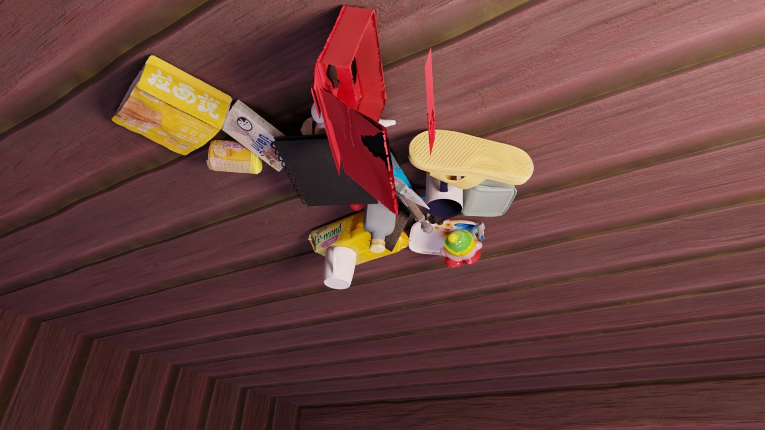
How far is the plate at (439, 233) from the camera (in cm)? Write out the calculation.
Opposite edges: (409, 241), (483, 233)
Real size ≈ 19.8 cm
Apparent size = √((483 - 409)² + (241 - 233)²) = 74 px
Focal length ≈ 550 px
Depth = focal length · real size / apparent size = 550 · 19.8 / 74 = 147.2 cm
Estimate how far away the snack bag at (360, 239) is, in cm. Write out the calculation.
Opposite edges: (308, 235), (408, 241)
Real size ≈ 26.5 cm
Apparent size = √((408 - 308)² + (241 - 235)²) = 100 px
Depth = focal length · real size / apparent size = 550 · 26.5 / 100 = 145.8 cm
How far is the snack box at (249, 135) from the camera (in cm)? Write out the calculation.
Opposite edges: (223, 122), (283, 167)
Real size ≈ 14.9 cm
Apparent size = √((283 - 223)² + (167 - 122)²) = 75 px
Depth = focal length · real size / apparent size = 550 · 14.9 / 75 = 109.3 cm
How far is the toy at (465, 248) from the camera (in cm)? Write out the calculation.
Opposite edges: (458, 223), (458, 267)
Real size ≈ 11.1 cm
Apparent size = 267 - 223 = 44 px
Depth = focal length · real size / apparent size = 550 · 11.1 / 44 = 138.8 cm
